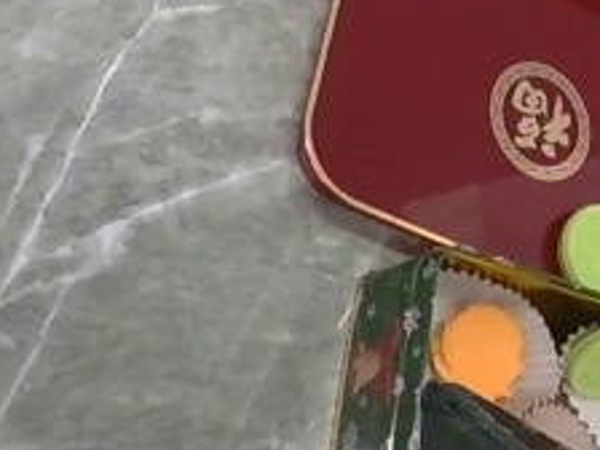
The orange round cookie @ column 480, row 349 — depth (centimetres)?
41.4
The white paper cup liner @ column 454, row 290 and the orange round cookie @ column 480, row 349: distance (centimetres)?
2.6
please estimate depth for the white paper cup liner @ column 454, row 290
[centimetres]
41.2
